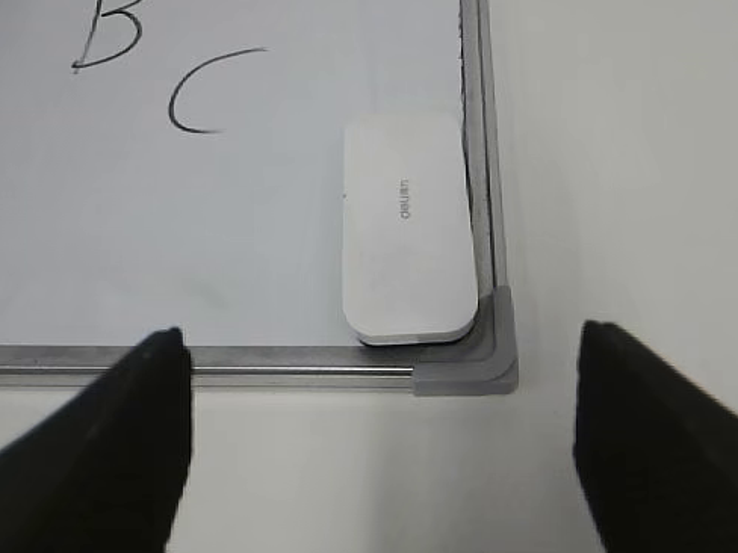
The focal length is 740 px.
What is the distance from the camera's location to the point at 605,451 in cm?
10.8

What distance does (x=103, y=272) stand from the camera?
1.256 feet

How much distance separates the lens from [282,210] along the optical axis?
0.393m

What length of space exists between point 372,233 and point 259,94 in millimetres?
135

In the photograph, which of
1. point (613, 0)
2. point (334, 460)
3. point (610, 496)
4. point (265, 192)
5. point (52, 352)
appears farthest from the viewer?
point (613, 0)

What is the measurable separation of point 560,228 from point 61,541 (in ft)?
1.076

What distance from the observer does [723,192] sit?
0.378 m

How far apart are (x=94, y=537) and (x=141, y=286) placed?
0.992 feet

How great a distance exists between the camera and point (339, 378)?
33.8cm

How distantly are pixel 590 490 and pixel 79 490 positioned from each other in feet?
0.239

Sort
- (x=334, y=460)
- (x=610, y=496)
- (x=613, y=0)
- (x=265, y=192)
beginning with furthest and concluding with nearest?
1. (x=613, y=0)
2. (x=265, y=192)
3. (x=334, y=460)
4. (x=610, y=496)

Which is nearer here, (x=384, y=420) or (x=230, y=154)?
(x=384, y=420)

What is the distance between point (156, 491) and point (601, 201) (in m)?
0.321

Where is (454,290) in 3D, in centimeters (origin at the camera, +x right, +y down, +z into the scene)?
(3.8, 0.6, 33.4)

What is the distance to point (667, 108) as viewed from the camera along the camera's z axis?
41.0cm

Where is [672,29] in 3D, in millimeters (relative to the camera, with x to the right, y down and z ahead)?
(185, -151, 441)

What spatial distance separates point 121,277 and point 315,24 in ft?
0.667

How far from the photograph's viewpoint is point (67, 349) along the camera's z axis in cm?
36.2

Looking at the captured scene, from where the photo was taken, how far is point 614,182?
387 millimetres

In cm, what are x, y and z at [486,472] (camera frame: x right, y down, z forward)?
(4.9, 8.2, 31.9)

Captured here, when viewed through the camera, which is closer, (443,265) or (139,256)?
(443,265)

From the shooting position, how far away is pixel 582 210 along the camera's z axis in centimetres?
38.0

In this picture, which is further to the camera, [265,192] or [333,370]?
[265,192]
